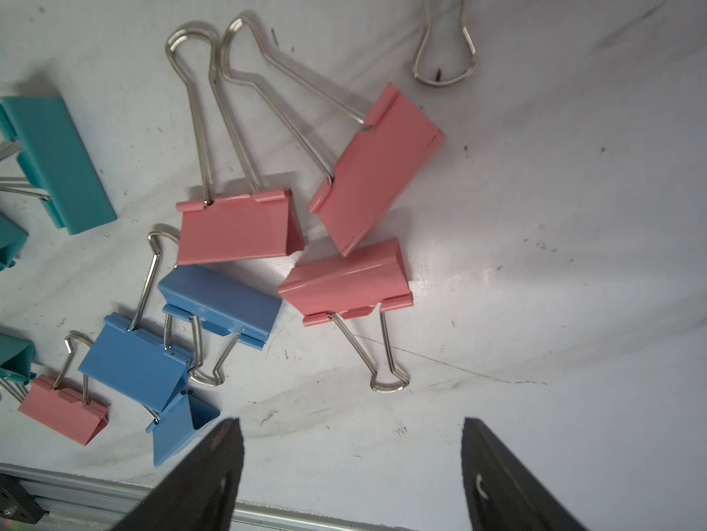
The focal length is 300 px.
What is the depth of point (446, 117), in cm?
10.1
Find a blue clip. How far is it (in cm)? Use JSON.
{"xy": [187, 413], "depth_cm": 17.8}
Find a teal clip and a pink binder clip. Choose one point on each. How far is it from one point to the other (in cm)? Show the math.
Teal clip: at (10, 352), depth ≈ 19.0 cm
Pink binder clip: at (399, 139), depth ≈ 9.6 cm
Offset across the image ≈ 25.1 cm
Depth offset = 19.0 - 9.6 = 9.4 cm
Straight-line distance = √(offset across the image² + depth offset²) = √(25.1² + 9.4²) = 26.8 cm
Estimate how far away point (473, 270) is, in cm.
12.2
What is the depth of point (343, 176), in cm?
10.8
